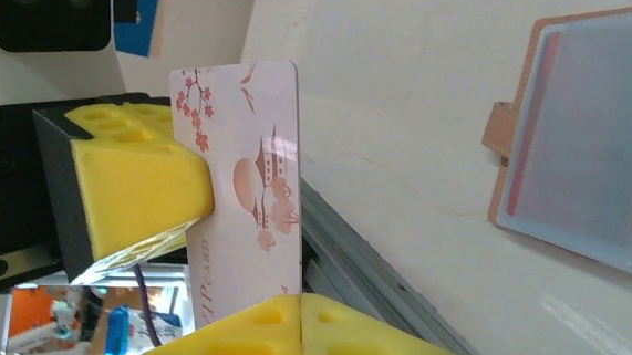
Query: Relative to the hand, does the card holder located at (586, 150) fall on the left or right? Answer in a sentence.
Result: The lateral correction needed for the card holder located at (586, 150) is to the right.
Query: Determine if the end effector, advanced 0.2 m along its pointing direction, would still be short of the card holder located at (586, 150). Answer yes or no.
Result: no
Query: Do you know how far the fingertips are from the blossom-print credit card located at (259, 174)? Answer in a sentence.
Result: The Euclidean distance from the gripper fingertips to the blossom-print credit card located at (259, 174) is 3 cm.
